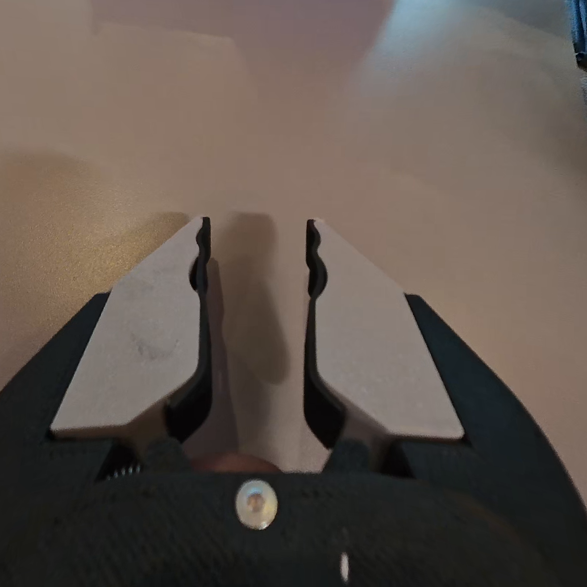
What's the camera depth reading for the point at column 518, row 337? Round it.
Answer: about 0.20 meters
Say whether the point at column 533, row 204 is located less than 0.3 meters from the camera that shot this. Yes or no?
Answer: yes
Which is closer to where the photo was taken from, the point at column 536, row 237 or the point at column 278, row 200?
Answer: the point at column 278, row 200
Which is the more faraway one, the point at column 228, row 388 or the point at column 549, row 59?
Answer: the point at column 549, row 59
Compute the depth of the point at column 304, row 196 in camera coordinates. Round it.
Answer: about 0.19 meters
Estimate the real-world distance between the point at column 518, row 337 and the point at column 549, row 59. Round it.
Answer: about 0.25 meters
